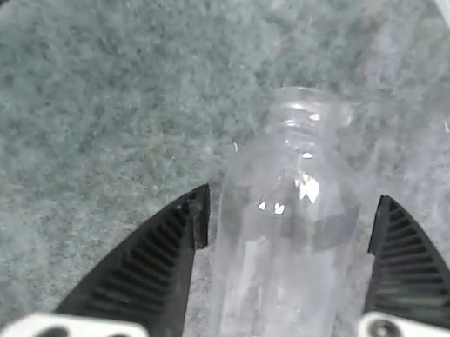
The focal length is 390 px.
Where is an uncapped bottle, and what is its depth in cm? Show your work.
Location: (283, 234)
Endpoints: (220, 212), (354, 226)
Span in pixels = √((354 - 220)² + (226 - 212)²) = 135 px
Actual span ≈ 5.0 cm
Distance = focal length × actual span / span in pixels = 390 × 5.0 / 135 = 14.4 cm
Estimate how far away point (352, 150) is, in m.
0.140
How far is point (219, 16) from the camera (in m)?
0.122
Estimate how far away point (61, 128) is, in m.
0.131
